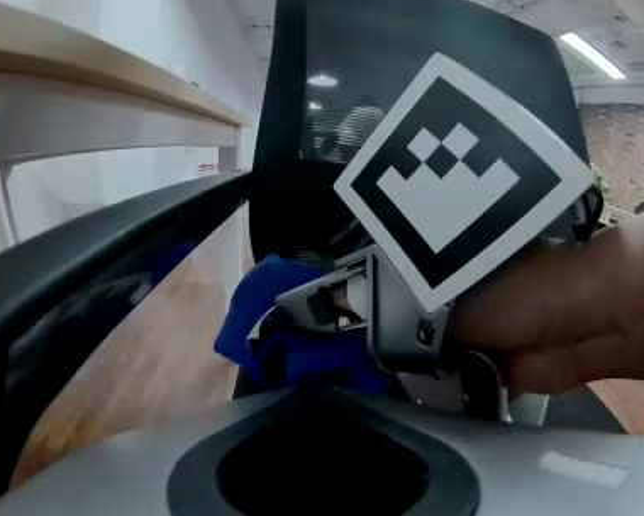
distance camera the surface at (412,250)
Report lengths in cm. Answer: I'd estimate 10 cm.
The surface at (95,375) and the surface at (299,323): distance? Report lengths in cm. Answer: Looks like 102 cm.
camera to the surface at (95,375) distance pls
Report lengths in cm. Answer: Roughly 68 cm.
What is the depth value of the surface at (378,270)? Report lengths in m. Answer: That's 0.12 m.
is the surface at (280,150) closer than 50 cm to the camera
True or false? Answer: true
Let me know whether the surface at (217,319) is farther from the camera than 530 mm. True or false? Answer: true
